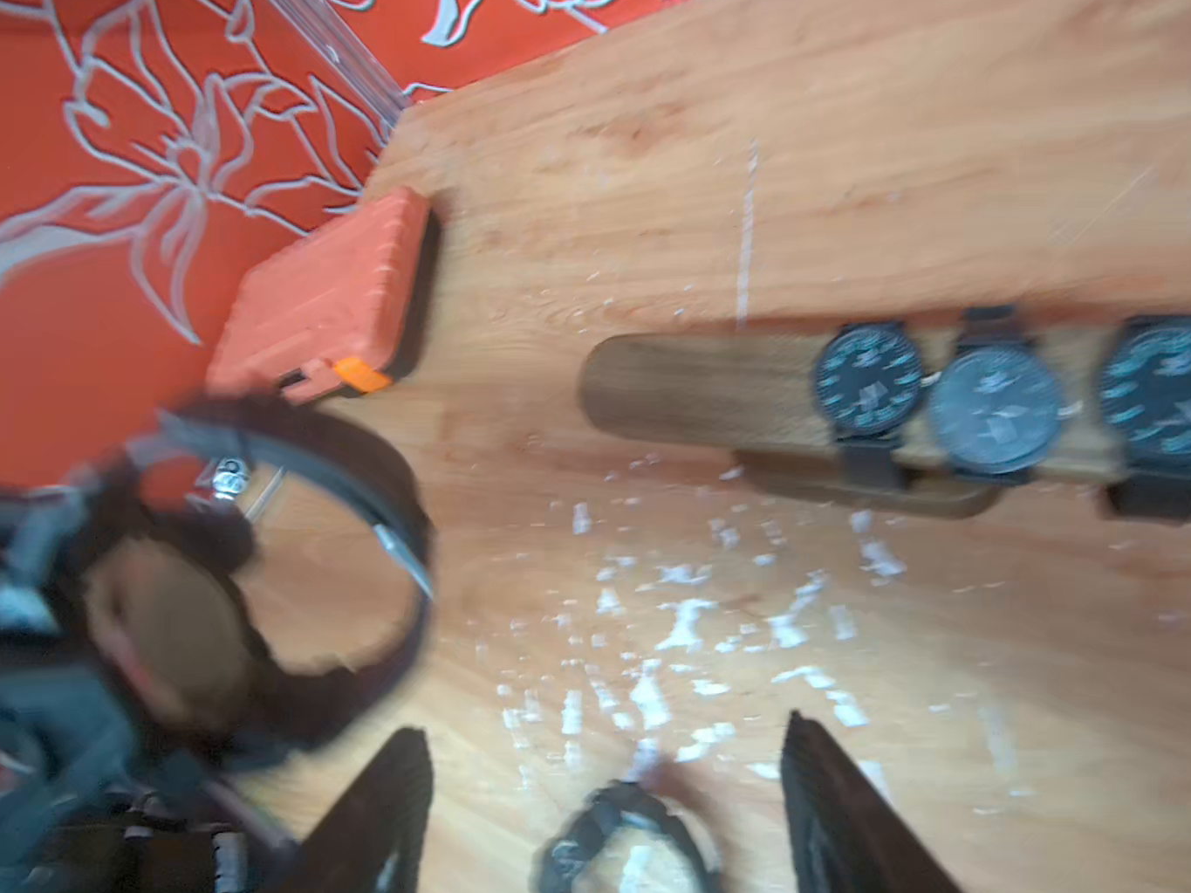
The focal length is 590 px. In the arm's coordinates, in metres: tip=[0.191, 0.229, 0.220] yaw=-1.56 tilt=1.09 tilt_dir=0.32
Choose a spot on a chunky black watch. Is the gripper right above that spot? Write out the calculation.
Chunky black watch: pixel (1183, 378)
Spot straight below the gripper: (860, 784)
Error right in the image ≈ 0.127 m
Error up in the image ≈ 0.096 m
Image right, in the arm's axes = (cos(yaw), sin(yaw)) = (cos(-1.56), sin(-1.56)) = (0.011, -1.000)
Image up, in the arm's axes = (-sin(yaw), cos(yaw)) = (1.000, 0.011)
Move = error right × image right + error up × image up = 0.127 × (0.011, -1.000) + 0.096 × (1.000, 0.011) = (0.097, -0.126) m
New position = tip + move = (0.191, 0.229) + (0.097, -0.126) = (0.288, 0.103) m
Length of the move = √(0.097² + (-0.126)²) = 0.159 m
Lined up (within 0.02 m)? 0.159 ≥ 0.02, so no
